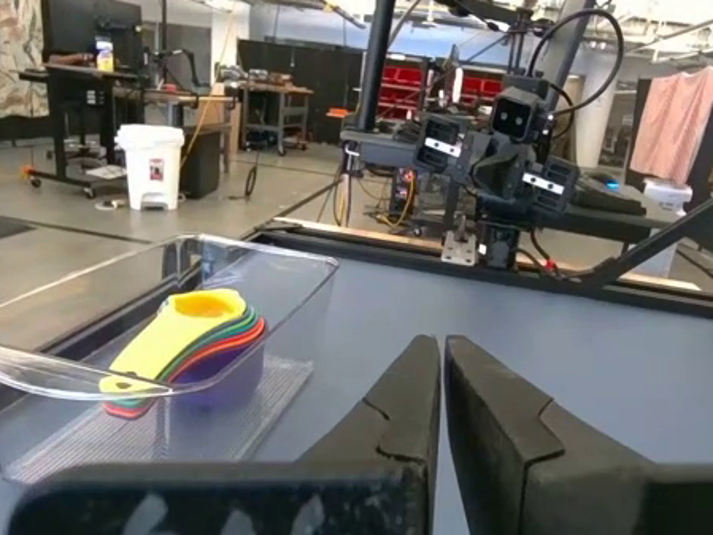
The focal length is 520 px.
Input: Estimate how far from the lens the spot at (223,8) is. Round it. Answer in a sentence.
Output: I'd say 521cm.
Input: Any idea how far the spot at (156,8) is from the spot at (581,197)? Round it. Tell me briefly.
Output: About 524cm apart.
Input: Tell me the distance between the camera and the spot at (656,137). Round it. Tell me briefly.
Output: 493cm from the camera.
